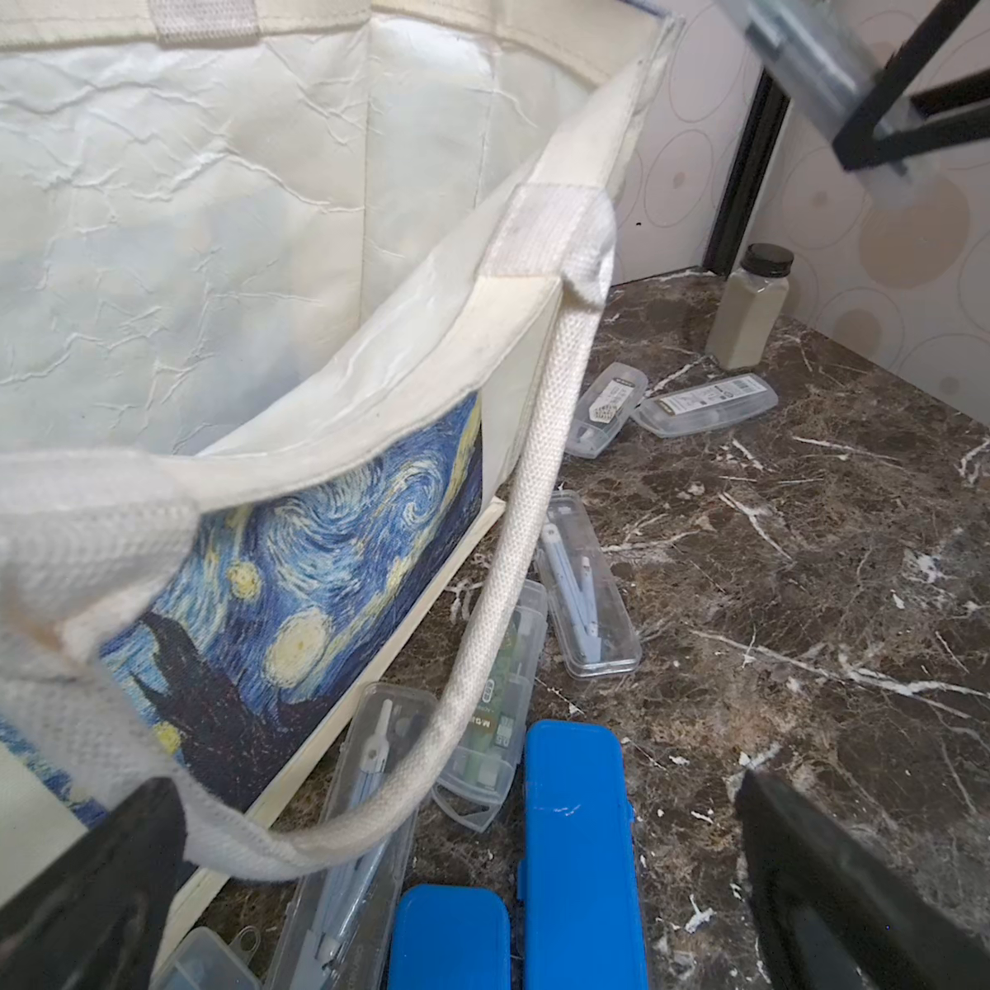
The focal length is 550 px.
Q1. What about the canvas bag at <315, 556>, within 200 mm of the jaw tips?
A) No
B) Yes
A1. B

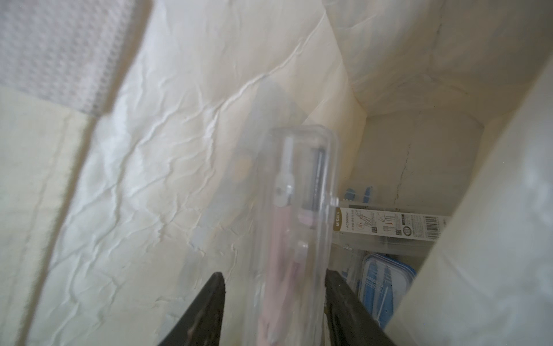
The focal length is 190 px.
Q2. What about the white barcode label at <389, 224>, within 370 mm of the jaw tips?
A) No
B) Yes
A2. B

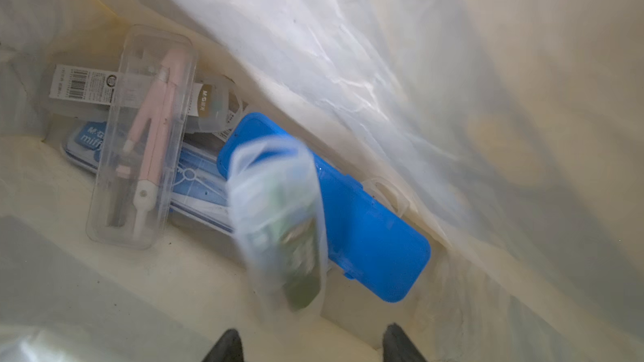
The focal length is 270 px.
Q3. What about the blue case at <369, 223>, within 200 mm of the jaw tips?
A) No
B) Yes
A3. B

